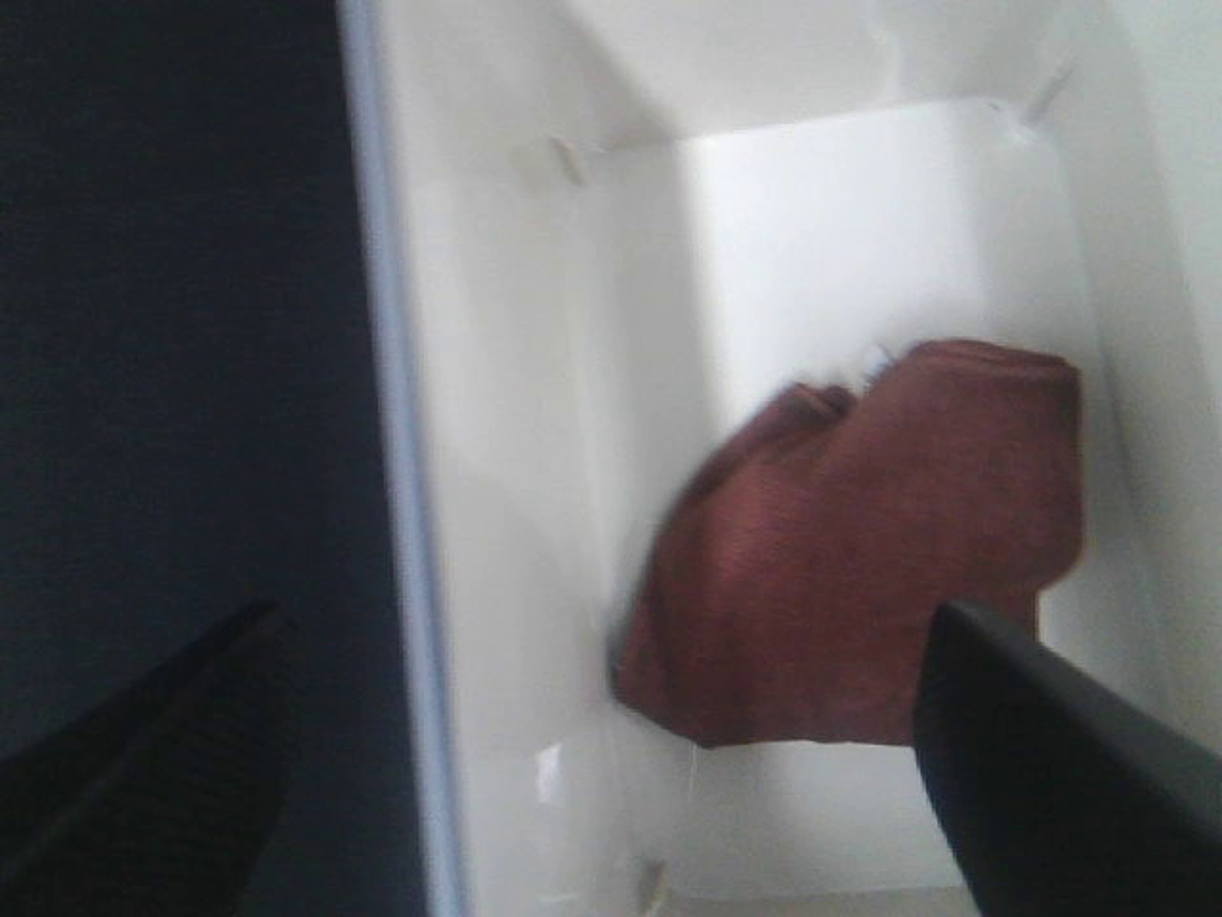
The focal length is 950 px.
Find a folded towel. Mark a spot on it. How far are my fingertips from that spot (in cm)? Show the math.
Where the fingertips would meet: pixel (613, 674), depth ≈ 12.0 cm
Folded towel: pixel (871, 543), depth ≈ 37.9 cm
Forward = object depth - fingertip depth = 37.9 - 12.0 = 25.9 cm
Right of the fingertips ≈ 10.3 cm
Down from the fingertips ≈ 1.5 cm
Distance = √(forward² + right² + down²) = √(25.9² + 10.3² + 1.5²) = 27.9 cm
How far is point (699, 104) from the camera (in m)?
0.406
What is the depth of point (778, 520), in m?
0.385
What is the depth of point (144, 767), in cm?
8.2
